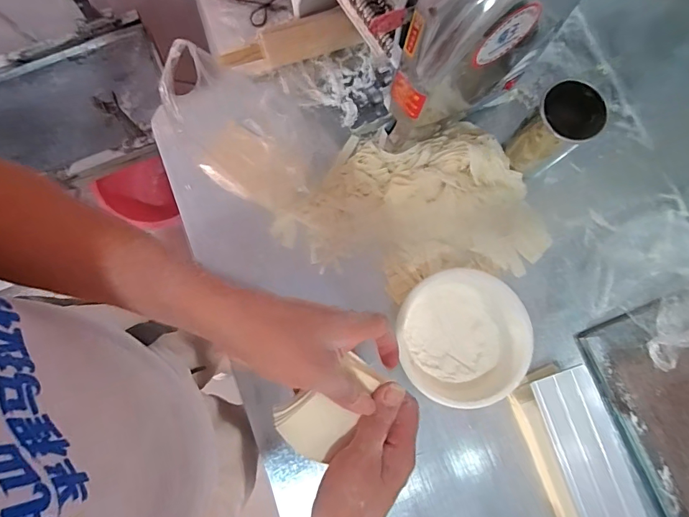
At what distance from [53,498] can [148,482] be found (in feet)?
0.391

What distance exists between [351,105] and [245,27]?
9.92 inches

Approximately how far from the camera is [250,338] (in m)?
0.281

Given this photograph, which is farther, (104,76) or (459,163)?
(104,76)

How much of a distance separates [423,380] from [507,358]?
138 mm

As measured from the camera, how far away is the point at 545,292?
0.683 metres

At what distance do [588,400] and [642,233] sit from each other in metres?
0.277

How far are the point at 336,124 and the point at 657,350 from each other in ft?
1.986

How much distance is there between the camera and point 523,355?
1.995 ft

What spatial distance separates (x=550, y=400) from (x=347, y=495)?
442 mm

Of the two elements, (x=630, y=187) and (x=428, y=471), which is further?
(x=630, y=187)

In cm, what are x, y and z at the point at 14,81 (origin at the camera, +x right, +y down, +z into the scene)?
(-80.2, -43.2, 101.4)

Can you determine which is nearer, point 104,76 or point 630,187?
point 630,187

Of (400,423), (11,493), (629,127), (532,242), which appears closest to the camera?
(11,493)

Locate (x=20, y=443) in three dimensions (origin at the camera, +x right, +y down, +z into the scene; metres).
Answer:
(-0.183, 0.105, 0.235)

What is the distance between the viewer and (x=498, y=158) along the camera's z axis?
0.671 m

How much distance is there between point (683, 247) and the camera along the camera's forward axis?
2.193 ft

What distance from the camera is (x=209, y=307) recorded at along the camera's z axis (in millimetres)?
276

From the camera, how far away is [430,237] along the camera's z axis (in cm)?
66.2

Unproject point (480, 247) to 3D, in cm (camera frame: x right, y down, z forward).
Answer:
(22.3, -1.9, 68.5)

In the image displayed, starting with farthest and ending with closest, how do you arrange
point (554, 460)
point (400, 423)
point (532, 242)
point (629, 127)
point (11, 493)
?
point (629, 127), point (532, 242), point (554, 460), point (400, 423), point (11, 493)

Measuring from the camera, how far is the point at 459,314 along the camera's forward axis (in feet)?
2.135

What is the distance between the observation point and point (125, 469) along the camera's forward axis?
1.048ft
